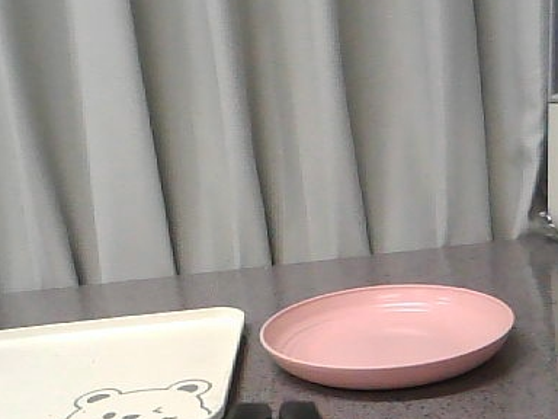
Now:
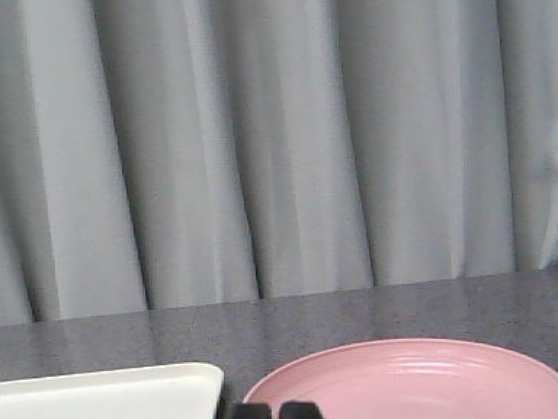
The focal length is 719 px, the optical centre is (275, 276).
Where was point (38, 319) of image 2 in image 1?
[82, 282]
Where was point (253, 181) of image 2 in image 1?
[267, 164]
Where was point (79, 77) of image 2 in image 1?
[119, 76]
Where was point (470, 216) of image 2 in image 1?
[452, 193]
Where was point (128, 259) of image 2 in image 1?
[160, 231]
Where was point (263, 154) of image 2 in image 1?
[275, 141]
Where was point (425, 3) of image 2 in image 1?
[413, 12]
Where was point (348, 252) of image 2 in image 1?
[348, 225]
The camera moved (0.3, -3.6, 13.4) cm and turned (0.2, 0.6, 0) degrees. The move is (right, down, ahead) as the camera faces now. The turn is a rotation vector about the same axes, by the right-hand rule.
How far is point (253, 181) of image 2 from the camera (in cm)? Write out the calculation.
Same point in image 1: (267, 164)
Lens distortion: small
Corrected for the turn = (267, 164) rotated by (-0.2, -0.6, 0) degrees = (259, 167)
Shift in y = 167 − 181 = -14 px
Pixels from centre = 167 − 276 = -109 px
Depth = (focal length × move down − pixels from centre × move ahead) / shift = (719 × (-3.6) − (-109) × 13.4) / (-14) = (-2588.4 − (-1460.6)) / (-14) = -1127.8 / (-14) = 80.6 cm
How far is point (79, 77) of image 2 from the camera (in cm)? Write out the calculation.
Same point in image 1: (119, 76)
Lens distortion: small
Corrected for the turn = (119, 76) rotated by (-0.2, -0.6, 0) degrees = (111, 78)
Shift in x = 111 − 79 = 32 px
Pixels from centre = 111 − 275 = -164 px
Depth = (focal length × move right − pixels from centre × move ahead) / shift = (719 × 0.3 − (-164) × 13.4) / 32 = (215.7 − (-2197.6)) / 32 = 2413.3 / 32 = 75.4 cm
